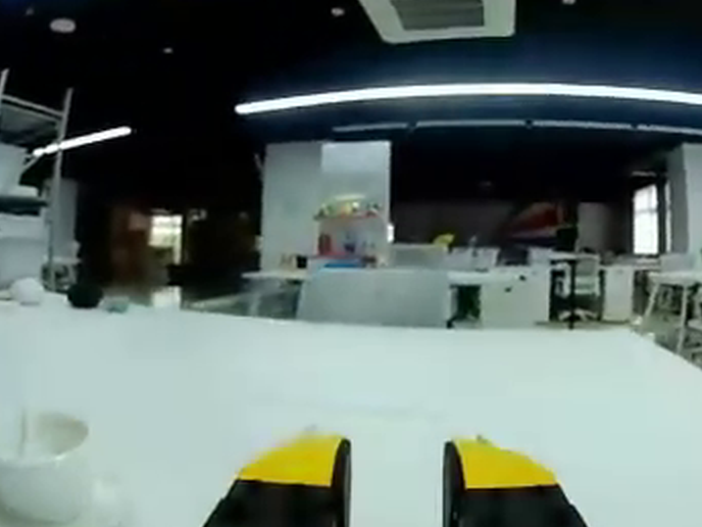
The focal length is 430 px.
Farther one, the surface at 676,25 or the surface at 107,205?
surface at 107,205
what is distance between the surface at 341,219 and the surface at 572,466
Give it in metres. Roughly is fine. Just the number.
4.1
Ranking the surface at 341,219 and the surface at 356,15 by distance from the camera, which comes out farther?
surface at 341,219
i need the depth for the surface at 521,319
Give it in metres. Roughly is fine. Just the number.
3.1
